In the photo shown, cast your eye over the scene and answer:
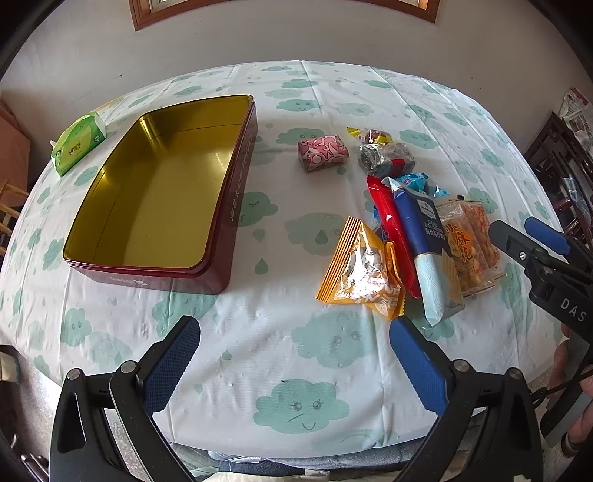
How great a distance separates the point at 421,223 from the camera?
15.7 centimetres

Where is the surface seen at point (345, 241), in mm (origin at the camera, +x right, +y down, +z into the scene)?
(36, -8, 159)

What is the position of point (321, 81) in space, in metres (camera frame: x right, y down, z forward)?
(0.052, -0.333, 0.355)

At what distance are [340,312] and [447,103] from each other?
56.5 centimetres

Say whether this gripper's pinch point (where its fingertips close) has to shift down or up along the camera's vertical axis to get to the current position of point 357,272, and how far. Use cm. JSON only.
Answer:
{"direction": "up", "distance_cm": 2.1}

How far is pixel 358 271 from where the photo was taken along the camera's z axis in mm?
155

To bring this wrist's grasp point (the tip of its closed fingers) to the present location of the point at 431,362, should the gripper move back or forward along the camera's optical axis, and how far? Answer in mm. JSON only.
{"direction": "back", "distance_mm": 63}

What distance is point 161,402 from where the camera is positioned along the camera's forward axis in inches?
2.45

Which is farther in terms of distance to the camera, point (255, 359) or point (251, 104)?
point (251, 104)

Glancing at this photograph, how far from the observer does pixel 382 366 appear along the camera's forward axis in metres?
0.15

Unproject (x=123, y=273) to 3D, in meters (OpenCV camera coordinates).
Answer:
(-0.130, 0.016, 0.138)

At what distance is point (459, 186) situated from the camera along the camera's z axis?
9.41 inches

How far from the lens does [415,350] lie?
79mm

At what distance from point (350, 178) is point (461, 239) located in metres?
0.13

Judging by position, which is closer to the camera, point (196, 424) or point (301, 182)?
point (196, 424)

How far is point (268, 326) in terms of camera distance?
0.547ft

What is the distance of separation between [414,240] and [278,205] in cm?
12.7

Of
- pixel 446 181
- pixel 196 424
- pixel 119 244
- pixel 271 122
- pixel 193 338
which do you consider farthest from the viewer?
pixel 271 122

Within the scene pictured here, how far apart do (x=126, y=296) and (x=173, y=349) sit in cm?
14.5

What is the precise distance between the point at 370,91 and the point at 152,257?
45.6 centimetres

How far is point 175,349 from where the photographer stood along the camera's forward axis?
0.262 ft

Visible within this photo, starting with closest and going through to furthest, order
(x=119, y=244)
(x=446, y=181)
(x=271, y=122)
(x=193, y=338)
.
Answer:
1. (x=193, y=338)
2. (x=119, y=244)
3. (x=446, y=181)
4. (x=271, y=122)

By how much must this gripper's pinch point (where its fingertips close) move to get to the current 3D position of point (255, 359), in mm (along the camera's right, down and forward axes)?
(-29, 45, 25)

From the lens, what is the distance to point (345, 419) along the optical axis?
0.13 m

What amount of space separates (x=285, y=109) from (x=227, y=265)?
0.861 ft

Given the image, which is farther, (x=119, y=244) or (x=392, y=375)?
(x=119, y=244)

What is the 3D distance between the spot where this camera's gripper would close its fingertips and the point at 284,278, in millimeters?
55
